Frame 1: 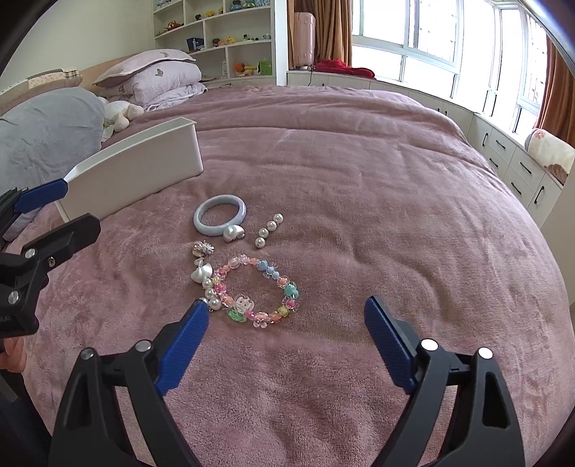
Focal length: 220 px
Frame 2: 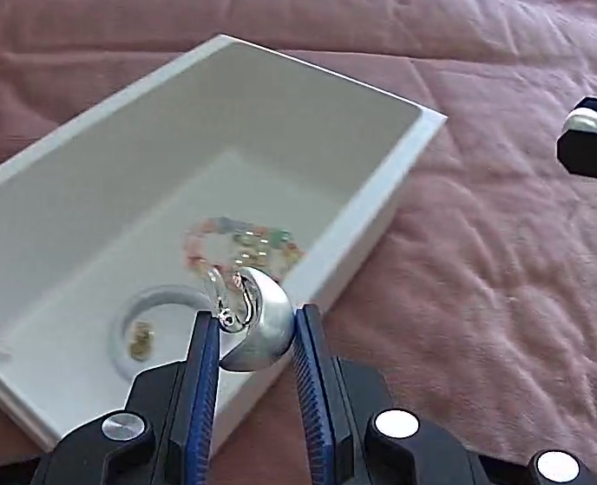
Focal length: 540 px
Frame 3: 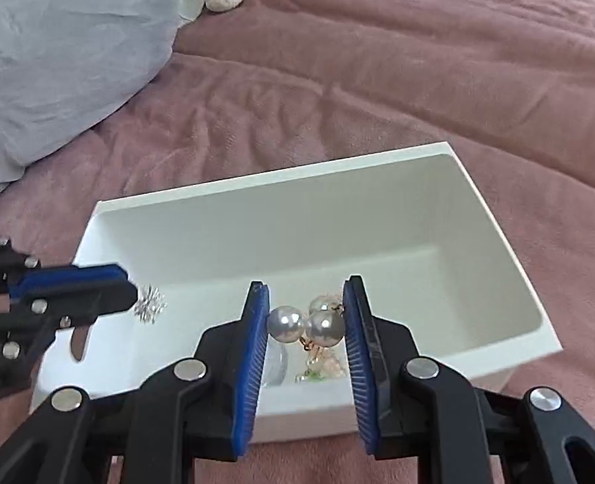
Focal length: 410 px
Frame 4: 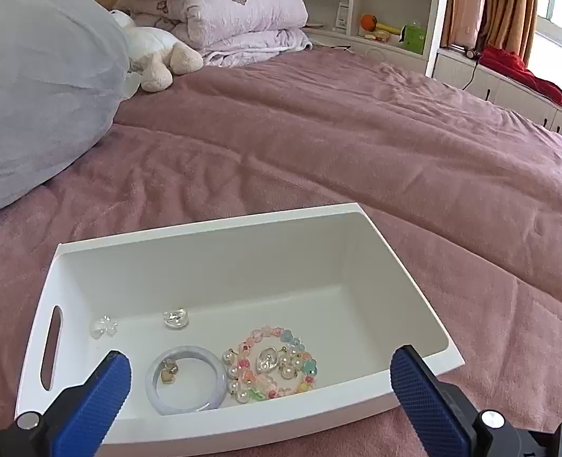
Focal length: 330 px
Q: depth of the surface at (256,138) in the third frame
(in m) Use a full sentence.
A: The surface at (256,138) in the third frame has a depth from the camera of 0.478 m.
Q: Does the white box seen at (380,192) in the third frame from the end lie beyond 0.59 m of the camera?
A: No
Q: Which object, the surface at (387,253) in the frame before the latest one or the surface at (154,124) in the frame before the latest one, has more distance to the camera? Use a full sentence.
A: Of the surface at (387,253) in the frame before the latest one and the surface at (154,124) in the frame before the latest one, the one farther from the camera is the surface at (154,124) in the frame before the latest one.
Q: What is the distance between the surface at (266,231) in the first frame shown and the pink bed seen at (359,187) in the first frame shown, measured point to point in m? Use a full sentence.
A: In the real scene, the surface at (266,231) in the first frame shown and the pink bed seen at (359,187) in the first frame shown are separated by 0.160 m, point to point.
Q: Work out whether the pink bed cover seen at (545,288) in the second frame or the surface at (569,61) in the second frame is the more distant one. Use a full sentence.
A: Of the two, the pink bed cover seen at (545,288) in the second frame and the surface at (569,61) in the second frame, the farther is the surface at (569,61) in the second frame.
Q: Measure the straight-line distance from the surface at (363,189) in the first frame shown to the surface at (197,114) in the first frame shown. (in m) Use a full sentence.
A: Measured in 3D, the distance from the surface at (363,189) in the first frame shown to the surface at (197,114) in the first frame shown is 0.669 m.
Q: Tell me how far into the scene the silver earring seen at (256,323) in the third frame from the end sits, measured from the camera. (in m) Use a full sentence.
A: Looking through the camera, the silver earring seen at (256,323) in the third frame from the end is about 0.119 m away.
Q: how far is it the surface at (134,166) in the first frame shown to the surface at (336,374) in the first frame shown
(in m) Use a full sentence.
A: Between the surface at (134,166) in the first frame shown and the surface at (336,374) in the first frame shown, the distance is 0.383 m.
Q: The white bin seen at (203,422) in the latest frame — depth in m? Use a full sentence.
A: The white bin seen at (203,422) in the latest frame has a depth from the camera of 0.141 m.
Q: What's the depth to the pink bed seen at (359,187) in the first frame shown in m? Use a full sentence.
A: Looking through the camera, the pink bed seen at (359,187) in the first frame shown is about 0.309 m away.
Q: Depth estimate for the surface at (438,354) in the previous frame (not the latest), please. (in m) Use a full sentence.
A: The camera depth at the surface at (438,354) in the previous frame (not the latest) is 0.276 m.
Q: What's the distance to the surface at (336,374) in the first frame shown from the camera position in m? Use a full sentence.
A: The camera is separated from the surface at (336,374) in the first frame shown by 0.140 m.
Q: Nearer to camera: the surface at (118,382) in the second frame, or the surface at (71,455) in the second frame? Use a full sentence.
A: Looking at the surface at (118,382) in the second frame and the surface at (71,455) in the second frame, the camera sits closer to the surface at (71,455) in the second frame.
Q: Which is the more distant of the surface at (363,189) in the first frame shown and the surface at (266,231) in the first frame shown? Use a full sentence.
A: Of the surface at (363,189) in the first frame shown and the surface at (266,231) in the first frame shown, the one farther from the camera is the surface at (363,189) in the first frame shown.
